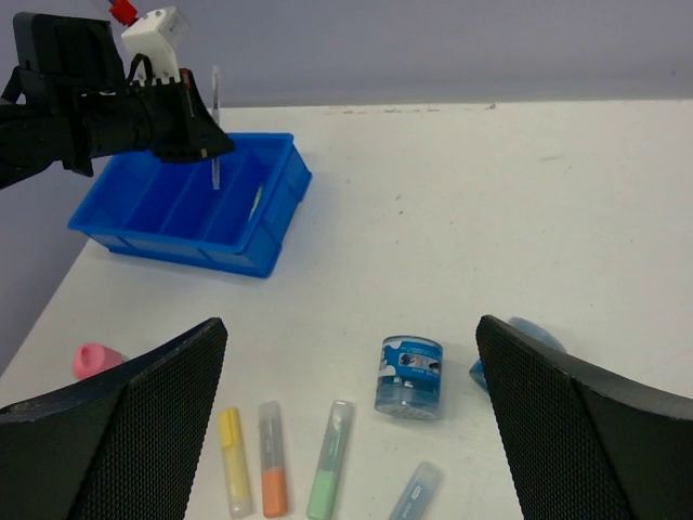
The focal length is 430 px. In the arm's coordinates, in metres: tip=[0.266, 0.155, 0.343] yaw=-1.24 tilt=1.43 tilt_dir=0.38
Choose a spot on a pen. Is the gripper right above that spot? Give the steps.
Pen: pixel (230, 421)
Where the gripper would land: (460, 449)
Gap right in the image: about -0.259 m
Gap up in the image: about 0.037 m
Image right, in the arm's axes = (cos(yaw), sin(yaw)) = (cos(-1.24), sin(-1.24)) = (0.325, -0.946)
Image up, in the arm's axes = (-sin(yaw), cos(yaw)) = (0.946, 0.325)
Move = gap right * image right + gap up * image up = -0.259 * (0.325, -0.946) + 0.037 * (0.946, 0.325) = (-0.049, 0.257) m
Target = tip + move = (0.266, 0.155) + (-0.049, 0.257) = (0.217, 0.412) m
Distance to move = sqrt((-0.049)^2 + 0.257^2) = 0.262 m
Lined up (within 0.02 m)? 0.262 >= 0.02, so no
